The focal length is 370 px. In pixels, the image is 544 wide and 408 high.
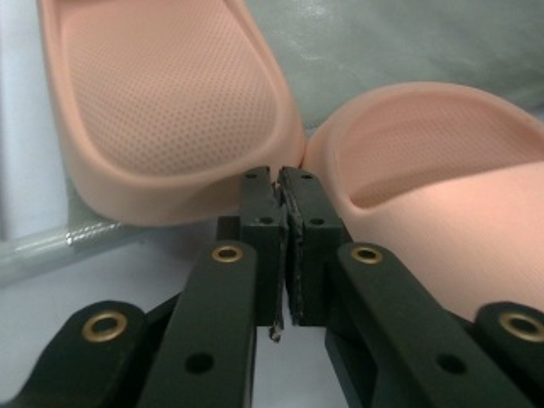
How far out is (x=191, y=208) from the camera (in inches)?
4.50

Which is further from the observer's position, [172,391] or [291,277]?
[291,277]

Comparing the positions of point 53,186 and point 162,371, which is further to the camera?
point 53,186

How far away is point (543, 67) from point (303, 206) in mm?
196

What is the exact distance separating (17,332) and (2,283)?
0.020 m

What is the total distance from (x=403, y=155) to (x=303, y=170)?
4.7cm

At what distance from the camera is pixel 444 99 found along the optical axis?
14.0 cm

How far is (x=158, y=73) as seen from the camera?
0.126 metres

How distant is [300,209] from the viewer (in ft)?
0.281

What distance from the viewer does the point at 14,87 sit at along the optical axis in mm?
168

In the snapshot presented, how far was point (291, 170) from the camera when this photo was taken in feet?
0.388

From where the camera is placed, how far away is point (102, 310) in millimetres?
61

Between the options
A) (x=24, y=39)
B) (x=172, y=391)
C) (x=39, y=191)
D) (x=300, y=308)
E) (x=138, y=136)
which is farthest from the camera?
(x=24, y=39)

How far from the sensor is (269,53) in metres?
0.141

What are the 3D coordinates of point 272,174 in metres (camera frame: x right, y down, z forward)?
(0.000, -0.010, 0.120)

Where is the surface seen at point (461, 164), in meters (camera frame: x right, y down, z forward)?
(0.071, -0.015, 0.141)

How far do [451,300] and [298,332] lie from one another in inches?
2.13

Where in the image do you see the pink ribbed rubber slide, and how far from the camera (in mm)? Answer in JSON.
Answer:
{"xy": [476, 194], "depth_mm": 91}
